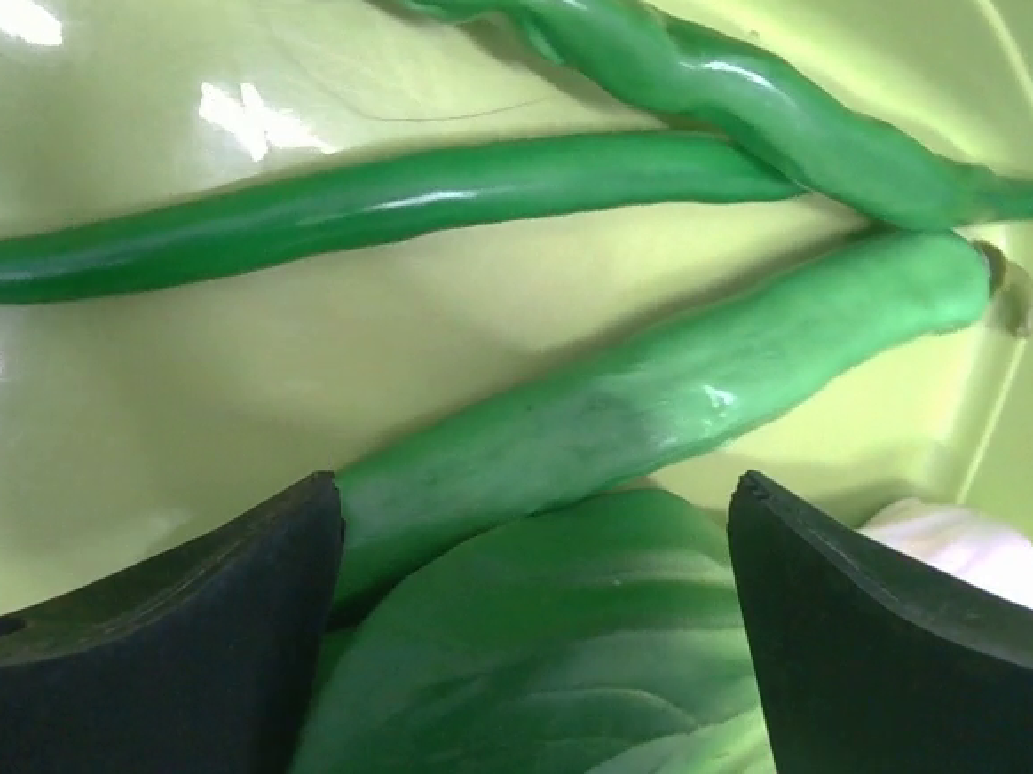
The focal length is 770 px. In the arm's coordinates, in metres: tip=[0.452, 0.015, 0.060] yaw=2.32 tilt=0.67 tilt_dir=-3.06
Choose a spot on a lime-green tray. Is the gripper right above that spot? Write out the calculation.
Lime-green tray: at (55, 109)
Spot straight below the gripper: (520, 470)
Gap right in the picture ≈ -0.070 m
Gap up in the picture ≈ 0.069 m
Picture right, in the arm's axes = (cos(yaw), sin(yaw)) = (cos(2.32), sin(2.32)) = (-0.681, 0.732)
Picture up, in the arm's axes = (-sin(yaw), cos(yaw)) = (-0.732, -0.681)
Move = gap right · picture right + gap up · picture up = -0.070 · (-0.681, 0.732) + 0.069 · (-0.732, -0.681) = (-0.003, -0.098) m
Target = tip + move = (0.452, 0.015) + (-0.003, -0.098) = (0.449, -0.083) m
Distance to move = √((-0.003)² + (-0.098)²) = 0.098 m
Lined up (within 0.02 m)? 0.098 ≥ 0.02, so no
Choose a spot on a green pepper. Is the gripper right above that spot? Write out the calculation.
Green pepper: at (675, 386)
Spot straight below the gripper: (520, 470)
Gap right in the picture ≈ 0.040 m
Gap up in the picture ≈ 0.009 m
Picture right, in the arm's axes = (cos(yaw), sin(yaw)) = (cos(2.32), sin(2.32)) = (-0.681, 0.732)
Picture up, in the arm's axes = (-sin(yaw), cos(yaw)) = (-0.732, -0.681)
Move = gap right · picture right + gap up · picture up = 0.040 · (-0.681, 0.732) + 0.009 · (-0.732, -0.681) = (-0.034, 0.023) m
Target = tip + move = (0.452, 0.015) + (-0.034, 0.023) = (0.418, 0.038) m
Distance to move = √((-0.034)² + 0.023²) = 0.041 m
Lined up (within 0.02 m)? 0.041 ≥ 0.02, so no
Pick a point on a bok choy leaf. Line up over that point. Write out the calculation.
Bok choy leaf: at (570, 663)
Spot straight below the gripper: (520, 470)
Gap right in the picture ≈ -0.009 m (as if seen from straight overhead; perspective puts the point's pixel right of the landing spot)
Gap up in the picture ≈ -0.018 m
Picture right, in the arm's axes = (cos(yaw), sin(yaw)) = (cos(2.32), sin(2.32)) = (-0.681, 0.732)
Picture up, in the arm's axes = (-sin(yaw), cos(yaw)) = (-0.732, -0.681)
Move = gap right · picture right + gap up · picture up = -0.009 · (-0.681, 0.732) + (-0.018) · (-0.732, -0.681) = (0.019, 0.006) m
Target = tip + move = (0.452, 0.015) + (0.019, 0.006) = (0.471, 0.021) m
Distance to move = √(0.019² + 0.006²) = 0.01992 m
Lined up before moving (within 0.02 m)? 0.01992 < 0.02, so yes
